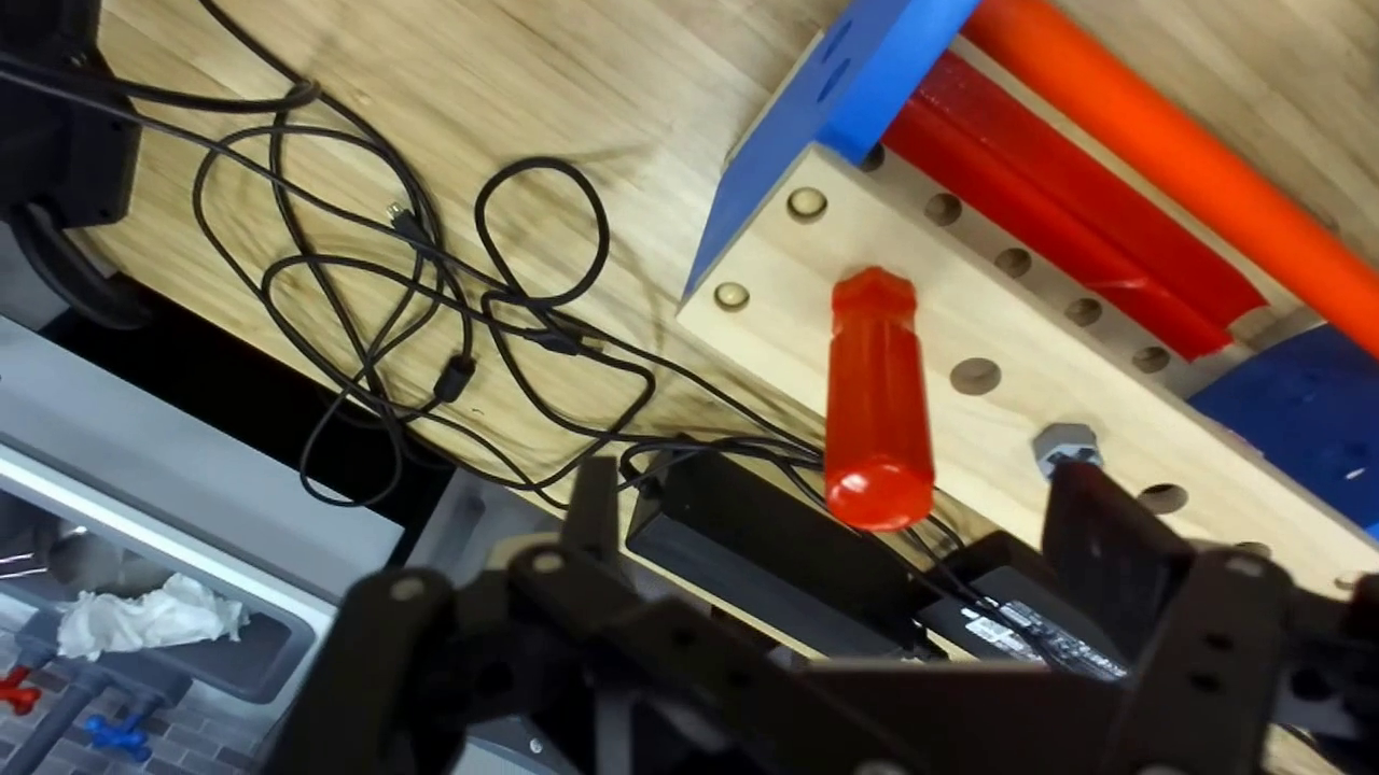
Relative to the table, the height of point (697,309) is 11.8 centimeters.
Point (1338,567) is 11.9 centimeters above the table.
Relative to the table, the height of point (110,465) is 2.2 centimeters.
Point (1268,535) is 11.8 centimeters above the table.
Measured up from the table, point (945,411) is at 11.8 centimeters.
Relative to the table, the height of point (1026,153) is 0.0 centimeters.
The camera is 31.9 centimeters above the table.
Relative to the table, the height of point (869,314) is 13.8 centimeters.
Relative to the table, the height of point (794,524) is 2.0 centimeters.
